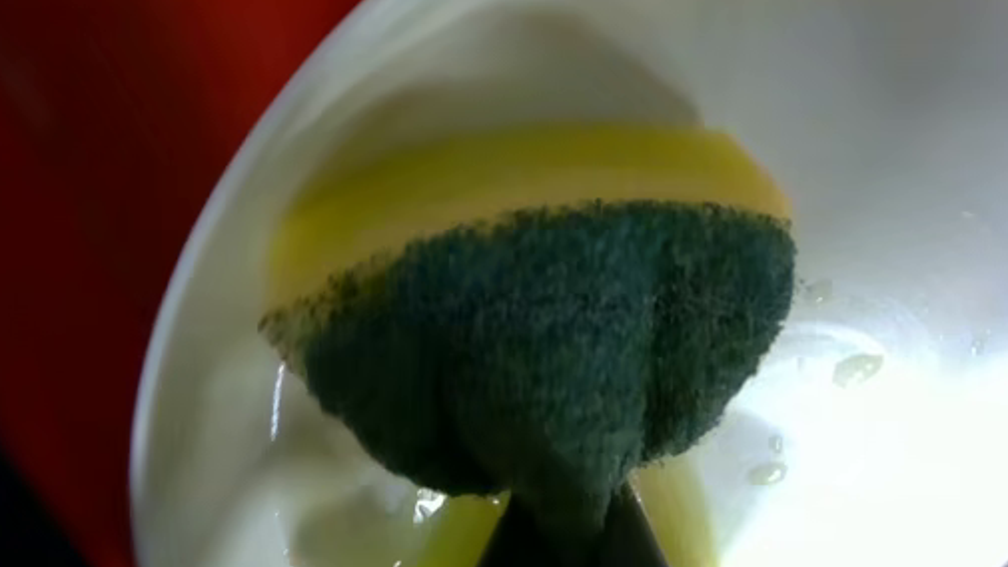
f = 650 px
How wide does the hand have to open to take the sponge near (533, 278)? Report lengths in meters. Number only. -> 0.053
How far off is the white plate near (947, 60) from whoever took this picture? Report lengths in meters. Number only. -> 0.091
I'd like the distance from the camera to the sponge near (533, 278). Report lengths in meters. Number only. -> 0.070
